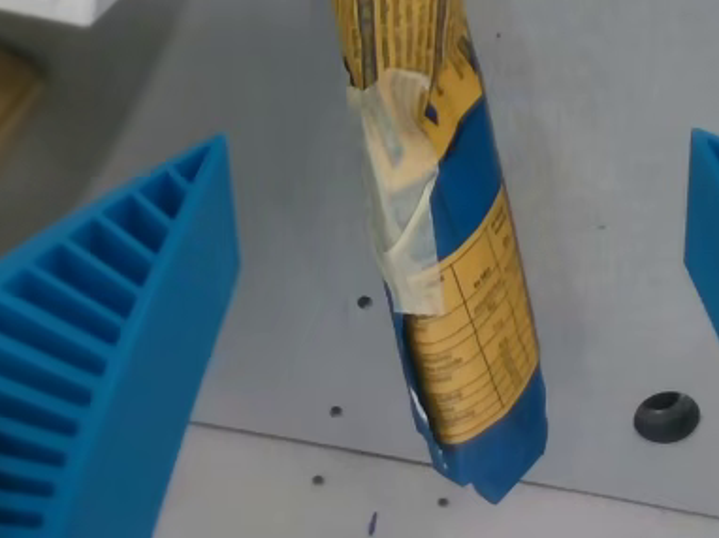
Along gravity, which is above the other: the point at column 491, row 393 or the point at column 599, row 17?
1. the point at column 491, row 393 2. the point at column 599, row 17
1.
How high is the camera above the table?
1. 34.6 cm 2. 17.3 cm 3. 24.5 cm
3.
